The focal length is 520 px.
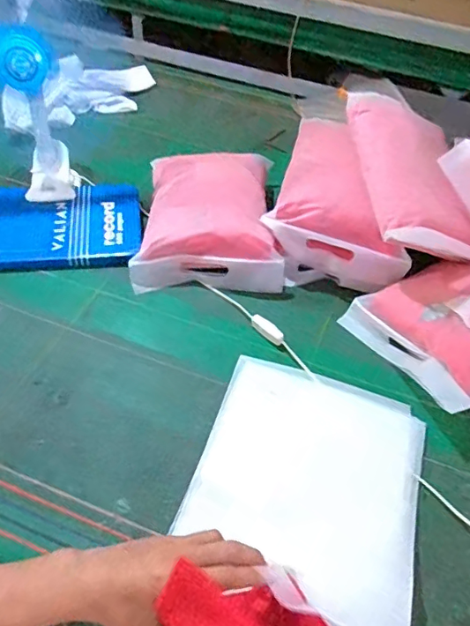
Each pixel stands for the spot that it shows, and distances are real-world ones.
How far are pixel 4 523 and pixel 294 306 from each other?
492 mm

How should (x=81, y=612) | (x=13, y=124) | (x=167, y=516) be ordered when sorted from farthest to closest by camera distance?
(x=13, y=124) > (x=167, y=516) > (x=81, y=612)

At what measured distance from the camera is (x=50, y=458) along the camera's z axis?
24.76 inches

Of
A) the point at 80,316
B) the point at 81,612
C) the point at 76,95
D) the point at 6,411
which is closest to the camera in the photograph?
the point at 81,612

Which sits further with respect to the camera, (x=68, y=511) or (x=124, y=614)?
(x=68, y=511)

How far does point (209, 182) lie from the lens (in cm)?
91.1

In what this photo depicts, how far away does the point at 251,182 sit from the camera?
930 millimetres

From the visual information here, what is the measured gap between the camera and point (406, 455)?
659 mm

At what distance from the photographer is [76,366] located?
0.715 m

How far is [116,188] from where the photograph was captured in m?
0.952

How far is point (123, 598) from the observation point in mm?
425

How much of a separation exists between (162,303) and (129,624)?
0.481m

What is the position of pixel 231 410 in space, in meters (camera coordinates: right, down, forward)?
(-0.005, 0.129, 0.689)

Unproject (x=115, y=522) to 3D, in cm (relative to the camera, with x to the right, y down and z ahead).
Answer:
(-13.6, 23.8, 58.8)

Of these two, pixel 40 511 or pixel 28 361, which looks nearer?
pixel 40 511

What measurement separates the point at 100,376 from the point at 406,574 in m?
0.437

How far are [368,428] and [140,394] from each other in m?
0.307

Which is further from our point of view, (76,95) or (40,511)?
(76,95)

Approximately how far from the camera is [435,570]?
1.926ft

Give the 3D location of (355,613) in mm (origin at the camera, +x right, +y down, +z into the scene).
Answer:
(110, 272, 468)

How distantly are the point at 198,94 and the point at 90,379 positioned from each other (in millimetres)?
841

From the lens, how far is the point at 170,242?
80.7 cm

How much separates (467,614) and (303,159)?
68.1 centimetres
